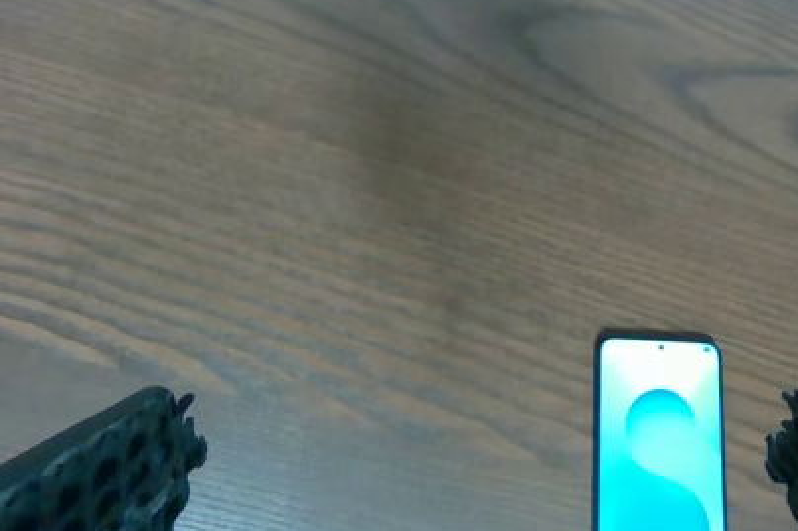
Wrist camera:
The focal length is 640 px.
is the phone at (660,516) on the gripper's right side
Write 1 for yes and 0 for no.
1
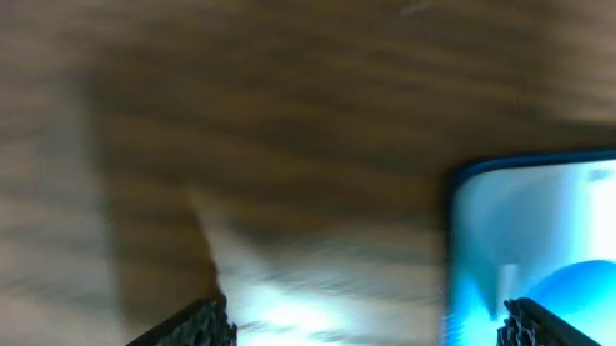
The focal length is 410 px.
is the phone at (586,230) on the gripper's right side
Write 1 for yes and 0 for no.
1
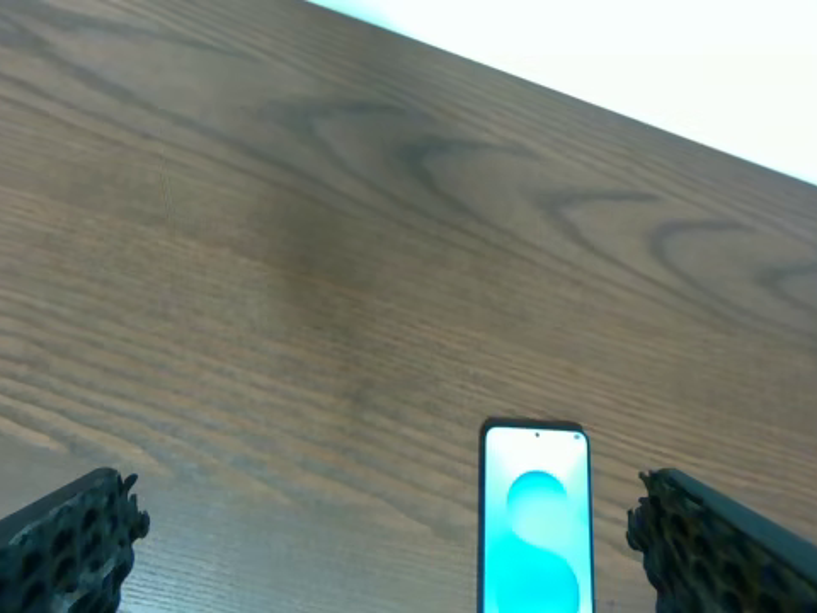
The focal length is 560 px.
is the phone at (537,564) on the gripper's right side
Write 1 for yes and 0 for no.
1
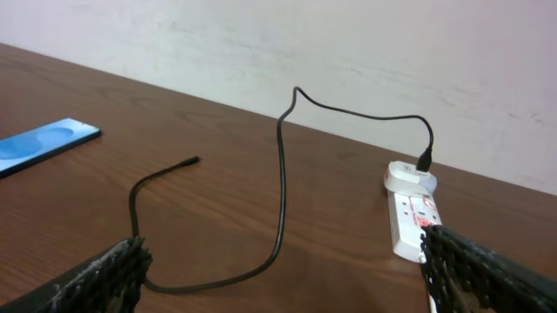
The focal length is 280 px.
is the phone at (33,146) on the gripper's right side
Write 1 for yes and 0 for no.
0
